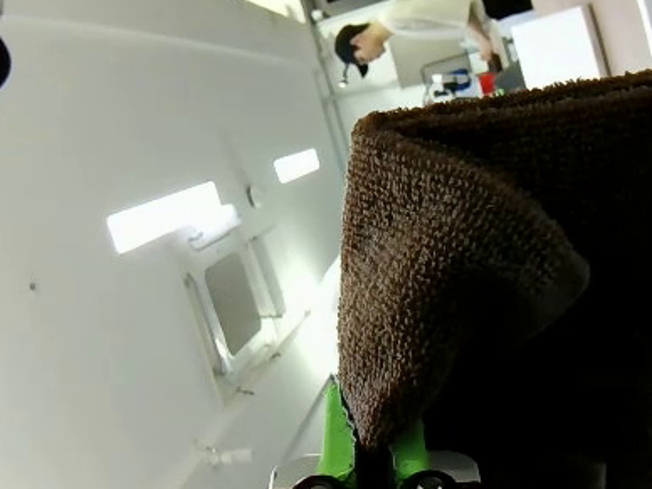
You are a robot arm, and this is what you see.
**Now find how far the brown cloth seen at [536, 291] is from the spot at pixel [185, 219]. Report lengths in m.**
The spot at pixel [185, 219] and the brown cloth seen at [536, 291] sit about 3.27 m from each other.

**Give me the range from the camera to the brown cloth seen at [536, 291]. Report lengths in m.**
The camera is separated from the brown cloth seen at [536, 291] by 0.11 m.

**In terms of depth, which comes first from the camera: the spot at pixel [121, 483] or the spot at pixel [111, 94]?**
Looking at the spot at pixel [121, 483] and the spot at pixel [111, 94], what sits nearer the lens is the spot at pixel [121, 483].

**Where along the depth axis is the spot at pixel [148, 177], counting from the camera in m?**
Along the camera's viewing axis, the spot at pixel [148, 177] is 3.04 m out.

**What distance separates the spot at pixel [148, 177] from the spot at pixel [121, 483] in m?**
The actual distance between the spot at pixel [148, 177] and the spot at pixel [121, 483] is close to 1.52 m.

**Could you figure out which of the spot at pixel [185, 219] and the spot at pixel [205, 31] is farther away?**
Seen from the camera, of the spot at pixel [185, 219] and the spot at pixel [205, 31] the further one is the spot at pixel [205, 31].

**In this picture, how far from the camera is the spot at pixel [177, 200] in m?**
The spot at pixel [177, 200] appears at a camera distance of 3.23 m.

